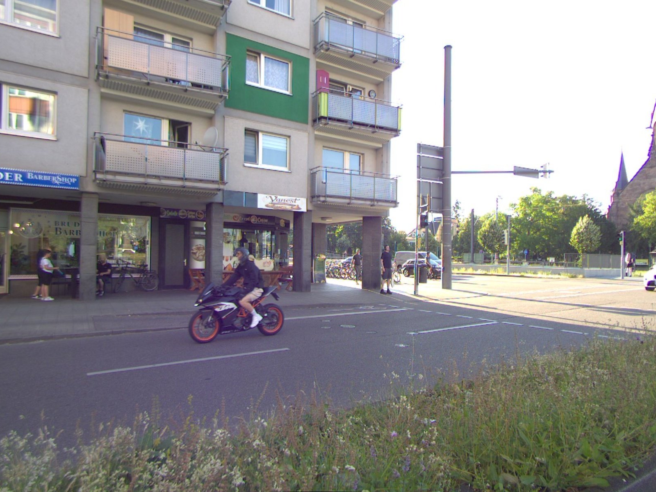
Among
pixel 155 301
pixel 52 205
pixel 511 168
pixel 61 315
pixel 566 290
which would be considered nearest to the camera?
pixel 61 315

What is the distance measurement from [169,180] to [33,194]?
5.03 metres

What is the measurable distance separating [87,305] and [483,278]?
22492 mm

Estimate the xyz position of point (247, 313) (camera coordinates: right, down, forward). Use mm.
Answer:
(-1494, 1205, 7474)

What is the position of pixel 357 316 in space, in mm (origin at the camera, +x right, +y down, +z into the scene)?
(733, 1701, 10124)

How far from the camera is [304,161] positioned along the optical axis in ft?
51.2

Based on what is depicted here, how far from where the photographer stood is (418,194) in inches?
656

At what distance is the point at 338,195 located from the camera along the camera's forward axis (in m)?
15.6

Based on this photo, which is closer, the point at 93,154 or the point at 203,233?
the point at 93,154

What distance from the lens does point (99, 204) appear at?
14242 millimetres

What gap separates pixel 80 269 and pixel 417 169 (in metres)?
15.0

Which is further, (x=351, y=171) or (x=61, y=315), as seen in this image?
(x=351, y=171)

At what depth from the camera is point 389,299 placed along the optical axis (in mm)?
14172

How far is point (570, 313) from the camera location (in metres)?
10.6

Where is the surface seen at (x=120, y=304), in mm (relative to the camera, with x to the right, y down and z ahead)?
(-5529, 1497, 10610)

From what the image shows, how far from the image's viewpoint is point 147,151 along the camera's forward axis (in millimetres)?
11771

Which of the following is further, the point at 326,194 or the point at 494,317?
the point at 326,194

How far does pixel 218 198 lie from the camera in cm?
1378

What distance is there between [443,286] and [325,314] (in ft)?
33.6

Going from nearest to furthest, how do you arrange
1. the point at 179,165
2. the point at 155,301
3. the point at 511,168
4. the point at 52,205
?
the point at 155,301
the point at 179,165
the point at 52,205
the point at 511,168

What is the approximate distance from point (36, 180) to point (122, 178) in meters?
2.14

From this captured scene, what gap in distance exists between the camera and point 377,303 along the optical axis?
42.4ft

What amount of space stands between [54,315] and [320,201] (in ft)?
31.2
